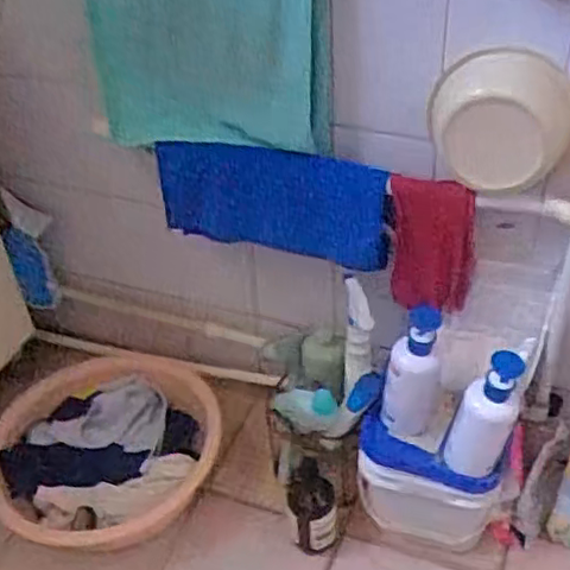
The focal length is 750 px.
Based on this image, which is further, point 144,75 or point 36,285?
point 36,285

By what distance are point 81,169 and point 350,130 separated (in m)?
0.459

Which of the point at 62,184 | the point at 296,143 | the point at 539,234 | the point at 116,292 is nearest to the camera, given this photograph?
the point at 539,234

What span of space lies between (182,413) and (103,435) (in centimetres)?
13.3

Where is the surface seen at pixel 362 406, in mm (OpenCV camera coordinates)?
(110, 171, 1051)

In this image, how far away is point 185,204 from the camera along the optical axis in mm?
1162

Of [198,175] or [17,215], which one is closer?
[198,175]

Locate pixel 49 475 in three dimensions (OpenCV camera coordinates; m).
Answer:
(-0.366, 0.296, 1.191)

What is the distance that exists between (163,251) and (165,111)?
0.309 meters

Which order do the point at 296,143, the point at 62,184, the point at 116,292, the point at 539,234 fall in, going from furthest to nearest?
1. the point at 116,292
2. the point at 62,184
3. the point at 296,143
4. the point at 539,234

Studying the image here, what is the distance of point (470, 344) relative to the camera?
1140 mm

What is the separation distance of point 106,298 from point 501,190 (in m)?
0.789

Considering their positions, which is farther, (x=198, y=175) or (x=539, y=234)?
(x=198, y=175)

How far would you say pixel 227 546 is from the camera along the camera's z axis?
3.934 ft

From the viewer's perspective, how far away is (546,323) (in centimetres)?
108.2

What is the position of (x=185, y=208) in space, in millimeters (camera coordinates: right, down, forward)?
(-153, -119, 1166)

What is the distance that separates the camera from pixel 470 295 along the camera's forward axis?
3.611ft

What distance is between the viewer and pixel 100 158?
3.993ft

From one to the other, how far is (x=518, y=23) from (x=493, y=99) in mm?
147

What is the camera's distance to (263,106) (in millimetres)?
1045

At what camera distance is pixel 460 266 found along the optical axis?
3.533 feet

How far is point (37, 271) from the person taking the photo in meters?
1.383

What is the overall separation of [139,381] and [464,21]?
31.70 inches
